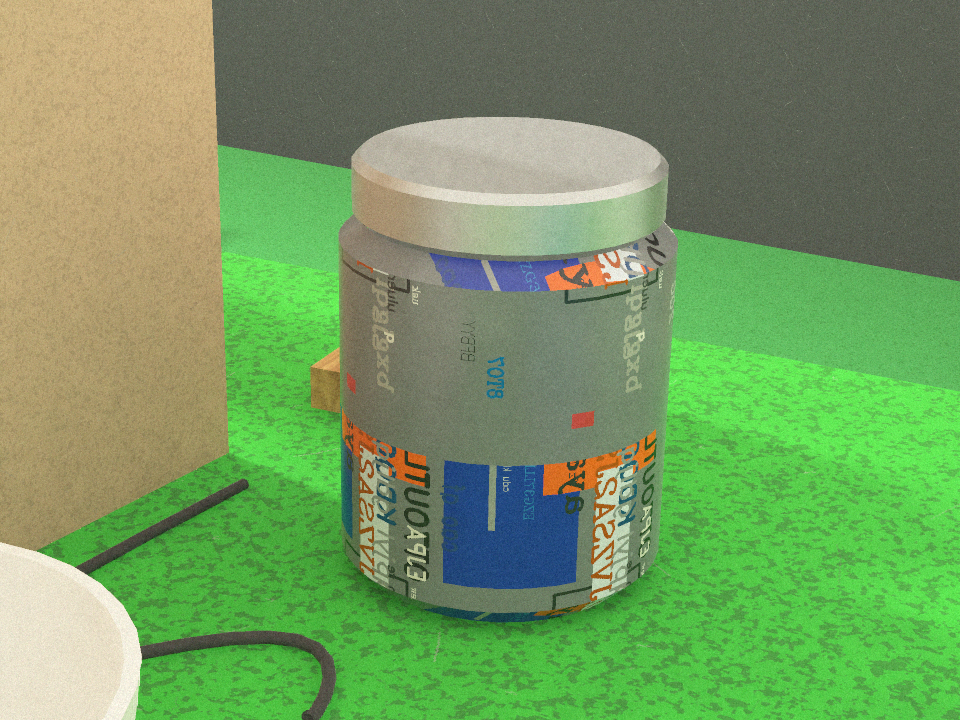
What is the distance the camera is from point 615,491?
1.297 feet

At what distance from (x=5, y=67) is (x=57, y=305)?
0.200 ft

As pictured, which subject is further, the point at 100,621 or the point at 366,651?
the point at 366,651

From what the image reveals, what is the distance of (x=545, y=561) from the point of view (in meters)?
0.393

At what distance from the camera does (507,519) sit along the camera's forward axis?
38.8 cm

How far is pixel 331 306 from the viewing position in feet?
1.982

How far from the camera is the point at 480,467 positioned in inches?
15.09

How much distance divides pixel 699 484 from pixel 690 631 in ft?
0.263

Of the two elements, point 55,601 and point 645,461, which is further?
point 645,461

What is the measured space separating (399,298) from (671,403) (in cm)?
17.2

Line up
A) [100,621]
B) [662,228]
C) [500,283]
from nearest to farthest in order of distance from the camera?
[100,621] → [500,283] → [662,228]

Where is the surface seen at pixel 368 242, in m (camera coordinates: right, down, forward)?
(-0.025, -0.026, 0.386)

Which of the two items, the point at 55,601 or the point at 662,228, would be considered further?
the point at 662,228

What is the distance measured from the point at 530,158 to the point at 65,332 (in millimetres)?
124

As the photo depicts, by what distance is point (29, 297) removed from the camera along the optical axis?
1.351ft

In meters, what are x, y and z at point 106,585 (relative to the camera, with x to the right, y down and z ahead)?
(-0.090, 0.055, 0.417)

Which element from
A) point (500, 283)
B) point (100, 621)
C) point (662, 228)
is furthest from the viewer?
point (662, 228)

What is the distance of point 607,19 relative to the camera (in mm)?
3654

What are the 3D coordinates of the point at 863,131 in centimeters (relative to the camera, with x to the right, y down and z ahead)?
(76.5, -45.6, 343.9)

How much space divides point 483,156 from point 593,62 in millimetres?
3370

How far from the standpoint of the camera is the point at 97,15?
410mm

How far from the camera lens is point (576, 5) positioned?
3681 millimetres

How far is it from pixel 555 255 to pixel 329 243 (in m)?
3.238
